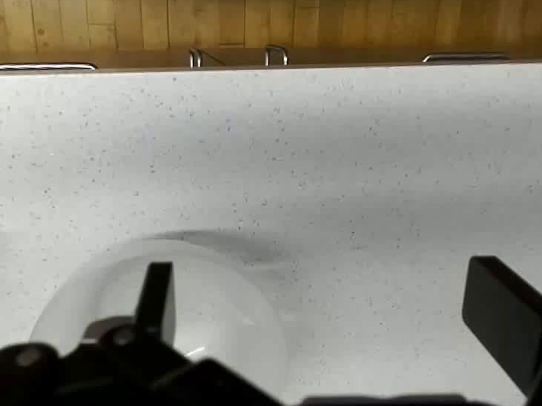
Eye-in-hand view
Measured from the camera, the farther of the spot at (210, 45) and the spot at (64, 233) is the spot at (210, 45).
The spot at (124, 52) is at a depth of 1.268 m.
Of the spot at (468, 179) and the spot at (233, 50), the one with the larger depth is the spot at (233, 50).
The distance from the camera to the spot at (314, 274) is 0.508 m.
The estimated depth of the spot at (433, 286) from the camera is 0.544 m.
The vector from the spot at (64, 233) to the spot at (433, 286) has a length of 0.349 m.
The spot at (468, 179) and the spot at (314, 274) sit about 0.163 m from each other.
